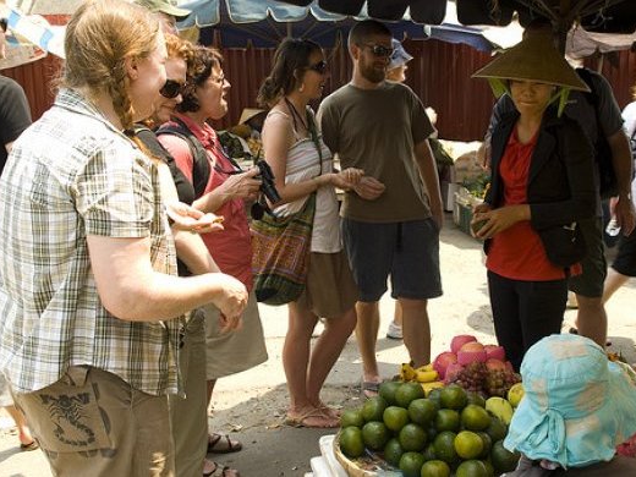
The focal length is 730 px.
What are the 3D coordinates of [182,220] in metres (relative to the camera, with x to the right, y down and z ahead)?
(-0.42, -0.06, 2.31)

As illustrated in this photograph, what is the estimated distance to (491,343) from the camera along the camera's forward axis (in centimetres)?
521

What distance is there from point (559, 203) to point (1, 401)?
2460 millimetres

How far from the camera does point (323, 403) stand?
425 centimetres

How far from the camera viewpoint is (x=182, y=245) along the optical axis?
2424 millimetres

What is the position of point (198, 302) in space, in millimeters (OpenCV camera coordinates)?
(-313, 169, 1948)

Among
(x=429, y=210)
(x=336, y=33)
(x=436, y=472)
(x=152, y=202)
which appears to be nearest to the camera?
(x=152, y=202)

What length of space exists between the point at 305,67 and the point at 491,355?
64.2 inches

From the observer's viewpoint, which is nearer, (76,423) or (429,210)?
(76,423)

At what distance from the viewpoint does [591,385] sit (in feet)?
5.21

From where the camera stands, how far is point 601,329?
4.07 meters

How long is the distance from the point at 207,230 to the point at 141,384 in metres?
0.58

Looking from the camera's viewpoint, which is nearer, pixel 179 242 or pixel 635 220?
pixel 179 242

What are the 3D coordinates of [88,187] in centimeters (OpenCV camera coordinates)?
(-54, -12, 175)

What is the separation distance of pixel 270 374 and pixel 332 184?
1.60m

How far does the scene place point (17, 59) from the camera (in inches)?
374

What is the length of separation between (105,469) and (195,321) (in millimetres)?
645

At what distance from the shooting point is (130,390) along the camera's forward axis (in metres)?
1.95

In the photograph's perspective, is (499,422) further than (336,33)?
No

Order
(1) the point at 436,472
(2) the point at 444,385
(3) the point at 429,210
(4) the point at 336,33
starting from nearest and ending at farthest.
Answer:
(1) the point at 436,472, (2) the point at 444,385, (3) the point at 429,210, (4) the point at 336,33

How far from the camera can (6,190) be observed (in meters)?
1.87

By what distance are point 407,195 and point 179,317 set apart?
6.94ft

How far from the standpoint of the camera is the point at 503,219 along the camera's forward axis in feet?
10.0
